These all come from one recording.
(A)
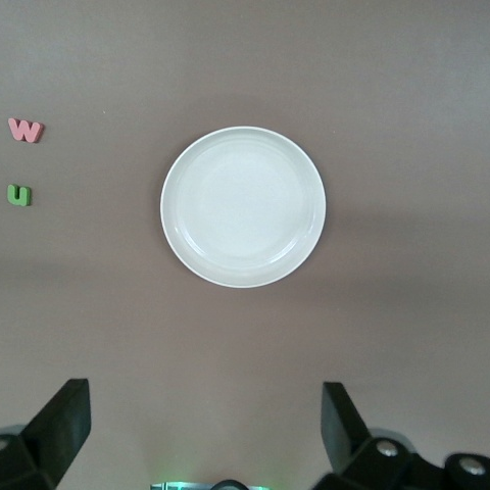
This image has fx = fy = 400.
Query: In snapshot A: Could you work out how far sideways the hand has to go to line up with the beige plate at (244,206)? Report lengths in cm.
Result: right by 2.5
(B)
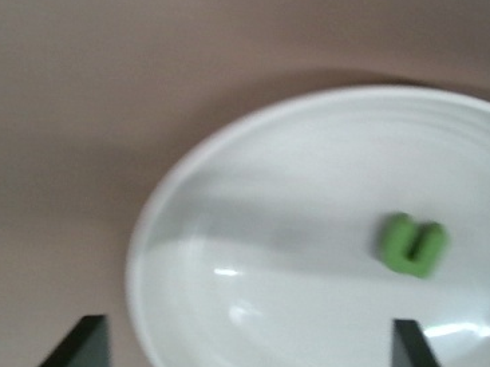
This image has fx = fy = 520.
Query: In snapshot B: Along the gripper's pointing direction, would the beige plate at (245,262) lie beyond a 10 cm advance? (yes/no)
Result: No
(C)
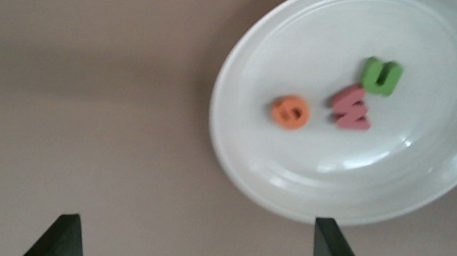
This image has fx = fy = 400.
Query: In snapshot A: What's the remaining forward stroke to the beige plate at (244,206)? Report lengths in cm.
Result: 34.2
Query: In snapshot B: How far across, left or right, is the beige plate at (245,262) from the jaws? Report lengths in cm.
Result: left by 0.7
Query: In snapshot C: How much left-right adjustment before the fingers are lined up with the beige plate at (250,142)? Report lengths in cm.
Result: right by 2.9
